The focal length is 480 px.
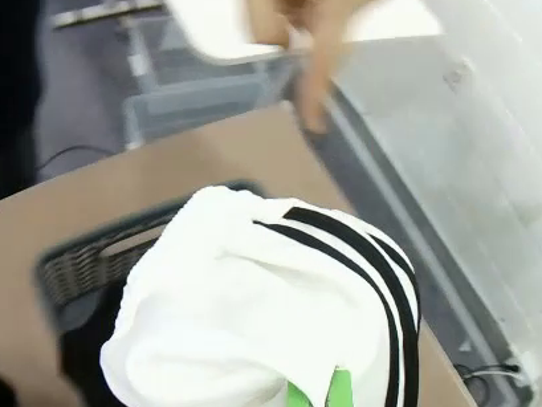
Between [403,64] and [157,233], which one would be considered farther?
[403,64]

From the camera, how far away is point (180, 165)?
0.58 metres

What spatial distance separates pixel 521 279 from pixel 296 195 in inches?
50.32

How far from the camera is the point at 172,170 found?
0.58 metres

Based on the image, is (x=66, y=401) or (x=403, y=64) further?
(x=403, y=64)

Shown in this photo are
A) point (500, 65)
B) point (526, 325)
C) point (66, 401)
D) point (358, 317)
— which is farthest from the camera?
point (526, 325)

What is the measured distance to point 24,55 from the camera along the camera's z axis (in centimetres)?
51.3

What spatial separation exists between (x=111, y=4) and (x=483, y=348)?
6.662 ft

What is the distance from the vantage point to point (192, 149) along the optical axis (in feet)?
1.97

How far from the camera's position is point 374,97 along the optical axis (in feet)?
6.16

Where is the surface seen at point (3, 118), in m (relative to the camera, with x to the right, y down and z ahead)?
(-0.351, -0.117, 0.558)

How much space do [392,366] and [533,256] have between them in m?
1.57

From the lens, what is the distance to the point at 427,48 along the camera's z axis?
1.59 meters

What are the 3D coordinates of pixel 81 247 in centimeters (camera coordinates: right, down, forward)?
(-16.0, 3.4, 38.3)

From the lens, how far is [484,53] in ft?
4.63

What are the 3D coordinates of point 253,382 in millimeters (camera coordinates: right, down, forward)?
(-6, 52, 134)

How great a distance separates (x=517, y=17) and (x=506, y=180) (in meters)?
0.55

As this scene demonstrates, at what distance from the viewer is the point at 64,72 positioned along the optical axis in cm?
165.6

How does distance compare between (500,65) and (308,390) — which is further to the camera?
(500,65)

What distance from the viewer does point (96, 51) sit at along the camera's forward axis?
175.0 cm

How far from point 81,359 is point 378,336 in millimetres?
238

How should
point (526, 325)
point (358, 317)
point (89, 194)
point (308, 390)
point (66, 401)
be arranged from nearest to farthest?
point (308, 390), point (358, 317), point (66, 401), point (89, 194), point (526, 325)

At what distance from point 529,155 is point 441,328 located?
717 mm
